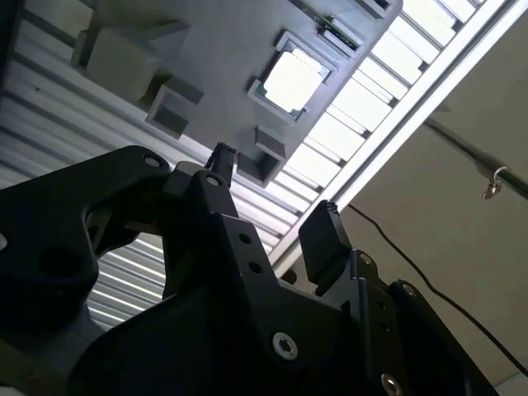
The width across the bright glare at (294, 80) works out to 4.2 centimeters.
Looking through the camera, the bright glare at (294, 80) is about 28.9 centimeters away.
